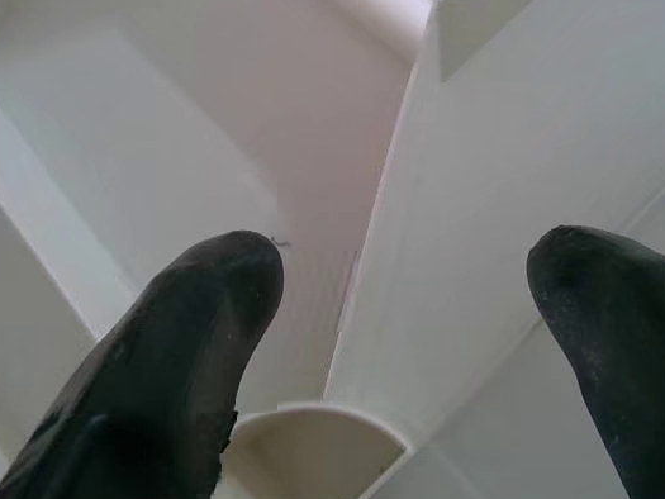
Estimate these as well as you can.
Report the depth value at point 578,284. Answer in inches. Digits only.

3.3

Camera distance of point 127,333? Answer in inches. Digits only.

2.6

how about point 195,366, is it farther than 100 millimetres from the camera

No.

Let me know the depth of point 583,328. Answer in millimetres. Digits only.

84

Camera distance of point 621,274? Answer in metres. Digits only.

0.073

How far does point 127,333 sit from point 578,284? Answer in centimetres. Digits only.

7.0

